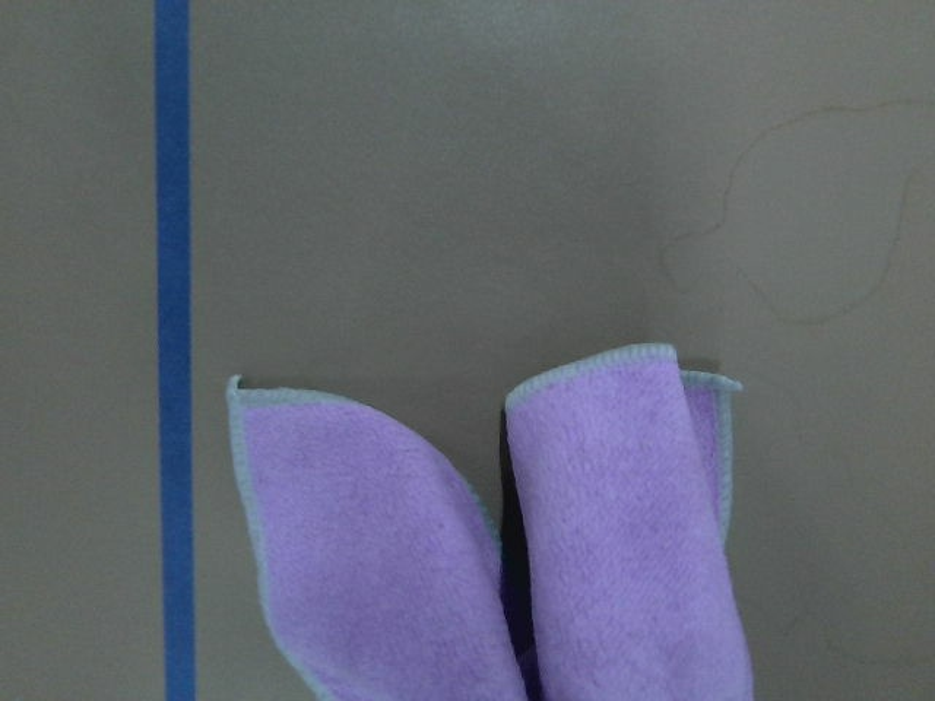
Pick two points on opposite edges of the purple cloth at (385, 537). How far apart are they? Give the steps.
Real size ~ 7.3 cm
Opposite edges: (257, 561), (484, 519)
Size in the image = sqrt((484 - 257)**2 + (561 - 519)**2) = 231 px
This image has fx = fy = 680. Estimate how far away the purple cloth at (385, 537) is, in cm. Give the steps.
Depth = focal length * real size / size in the image = 680 * 7.3 / 231 = 21.5 cm
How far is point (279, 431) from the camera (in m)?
0.211
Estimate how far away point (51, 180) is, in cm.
20.2
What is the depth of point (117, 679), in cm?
22.6
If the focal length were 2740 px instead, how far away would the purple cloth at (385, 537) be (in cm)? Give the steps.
Depth = focal length * real size / size in the image = 2740 * 7.3 / 231 = 86.6 cm
